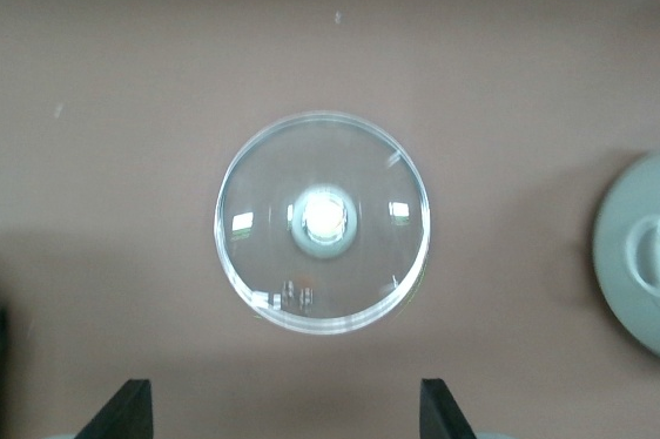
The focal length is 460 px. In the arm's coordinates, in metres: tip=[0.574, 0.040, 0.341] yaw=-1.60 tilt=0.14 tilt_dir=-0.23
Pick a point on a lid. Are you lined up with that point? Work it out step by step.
Lid: pixel (322, 221)
Spot straight below the gripper: (299, 287)
Offset right in the image: about 0.026 m
Offset up in the image: about 0.073 m
Image right, in the arm's axes = (cos(yaw), sin(yaw)) = (cos(-1.60), sin(-1.60)) = (-0.029, -1.000)
Image up, in the arm's axes = (-sin(yaw), cos(yaw)) = (1.000, -0.029)
Move = offset right * image right + offset up * image up = 0.026 * (-0.029, -1.000) + 0.073 * (1.000, -0.029) = (0.072, -0.028) m
New position = tip + move = (0.574, 0.040) + (0.072, -0.028) = (0.646, 0.012) m
Length of the move = sqrt(0.072^2 + (-0.028)^2) = 0.077 m
Lined up (within 0.02 m)? 0.077 >= 0.02, so no
